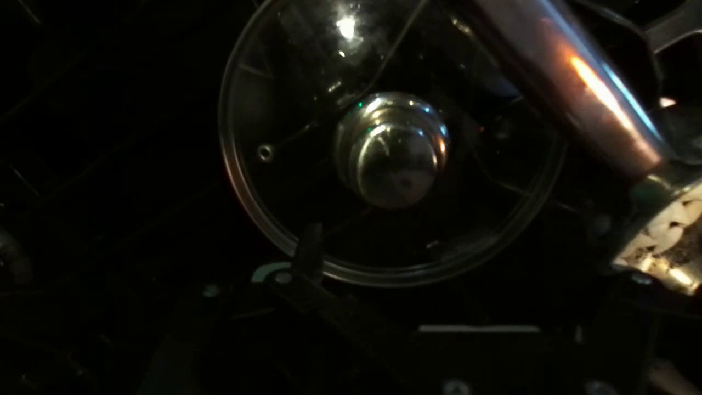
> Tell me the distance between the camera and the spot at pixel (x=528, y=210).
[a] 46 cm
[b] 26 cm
b
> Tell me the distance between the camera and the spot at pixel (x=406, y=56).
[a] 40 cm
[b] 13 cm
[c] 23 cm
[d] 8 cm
c
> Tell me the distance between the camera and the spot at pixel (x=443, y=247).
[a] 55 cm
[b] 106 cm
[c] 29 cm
c
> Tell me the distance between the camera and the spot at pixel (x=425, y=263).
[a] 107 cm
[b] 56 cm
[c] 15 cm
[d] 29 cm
d
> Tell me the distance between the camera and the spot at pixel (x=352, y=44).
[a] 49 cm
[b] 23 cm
b
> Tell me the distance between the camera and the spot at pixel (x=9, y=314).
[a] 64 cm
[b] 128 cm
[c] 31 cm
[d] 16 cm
c
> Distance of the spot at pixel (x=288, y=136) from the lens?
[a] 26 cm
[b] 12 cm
a
